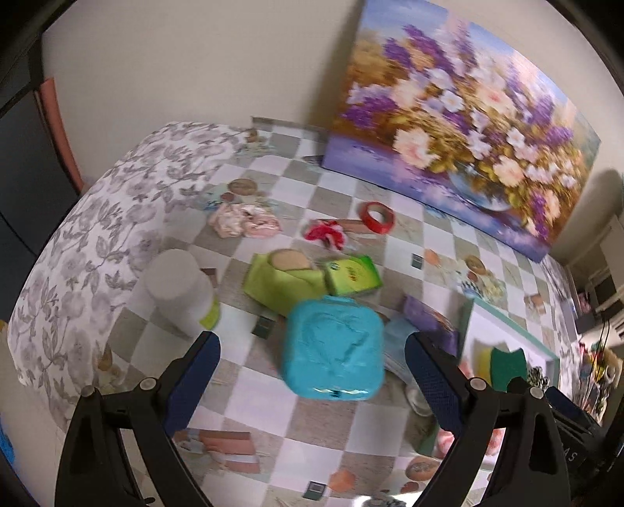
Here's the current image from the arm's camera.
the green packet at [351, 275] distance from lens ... 0.29 metres
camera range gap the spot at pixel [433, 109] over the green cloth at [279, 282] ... 0.05 metres
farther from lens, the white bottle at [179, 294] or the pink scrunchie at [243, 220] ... the pink scrunchie
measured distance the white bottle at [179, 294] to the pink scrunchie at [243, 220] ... 0.16 metres
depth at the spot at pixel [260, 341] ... 0.26 metres
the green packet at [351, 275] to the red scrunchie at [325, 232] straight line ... 0.07 metres
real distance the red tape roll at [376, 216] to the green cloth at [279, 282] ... 0.21 metres
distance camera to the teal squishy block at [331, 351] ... 0.17 metres
